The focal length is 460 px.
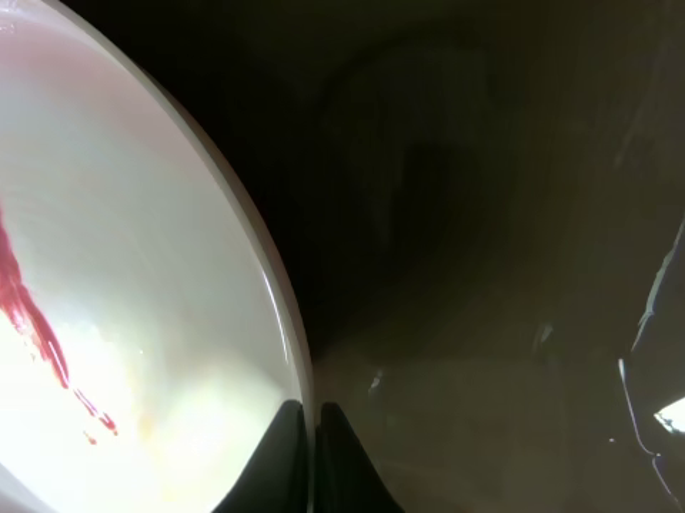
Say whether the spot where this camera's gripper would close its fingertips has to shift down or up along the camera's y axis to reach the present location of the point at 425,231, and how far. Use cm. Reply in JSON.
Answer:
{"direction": "up", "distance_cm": 3.9}

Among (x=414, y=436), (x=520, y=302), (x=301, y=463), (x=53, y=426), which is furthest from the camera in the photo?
(x=53, y=426)

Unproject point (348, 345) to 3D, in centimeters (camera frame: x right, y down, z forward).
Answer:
(0.1, 2.1, 11.1)

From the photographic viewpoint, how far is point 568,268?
0.289 ft

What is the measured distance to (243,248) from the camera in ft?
0.343

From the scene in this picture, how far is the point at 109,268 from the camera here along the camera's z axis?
119 mm

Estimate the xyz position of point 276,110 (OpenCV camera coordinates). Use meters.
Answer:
(-0.014, -0.030, 0.094)

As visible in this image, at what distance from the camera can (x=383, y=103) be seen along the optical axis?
0.087 metres

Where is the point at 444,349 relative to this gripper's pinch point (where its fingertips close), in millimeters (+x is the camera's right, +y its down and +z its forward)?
(29, -14, 8)

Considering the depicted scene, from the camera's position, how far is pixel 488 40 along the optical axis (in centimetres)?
7.8

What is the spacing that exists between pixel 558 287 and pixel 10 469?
18.5 cm

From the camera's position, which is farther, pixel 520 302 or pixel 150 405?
pixel 150 405

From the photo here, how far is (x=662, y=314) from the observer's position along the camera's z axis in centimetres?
8.6

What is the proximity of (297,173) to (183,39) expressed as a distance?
0.037m

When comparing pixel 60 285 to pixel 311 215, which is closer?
pixel 311 215

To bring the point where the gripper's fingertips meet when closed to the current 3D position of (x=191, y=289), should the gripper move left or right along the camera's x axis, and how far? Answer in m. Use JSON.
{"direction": "left", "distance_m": 0.030}

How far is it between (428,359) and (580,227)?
4.2 cm

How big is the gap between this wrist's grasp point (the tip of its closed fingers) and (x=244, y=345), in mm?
27

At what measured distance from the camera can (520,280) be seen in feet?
0.302

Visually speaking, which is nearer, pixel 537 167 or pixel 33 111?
pixel 537 167

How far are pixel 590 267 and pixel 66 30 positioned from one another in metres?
0.119

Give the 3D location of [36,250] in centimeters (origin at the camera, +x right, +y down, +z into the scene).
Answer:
(-8.7, -0.2, 12.5)

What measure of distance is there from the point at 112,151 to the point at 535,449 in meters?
0.119

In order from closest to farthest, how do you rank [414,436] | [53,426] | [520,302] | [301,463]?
[301,463] → [520,302] → [414,436] → [53,426]

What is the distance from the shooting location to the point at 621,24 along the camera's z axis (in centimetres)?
7.2

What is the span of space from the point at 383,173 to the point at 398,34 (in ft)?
0.082

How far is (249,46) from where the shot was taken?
91 millimetres
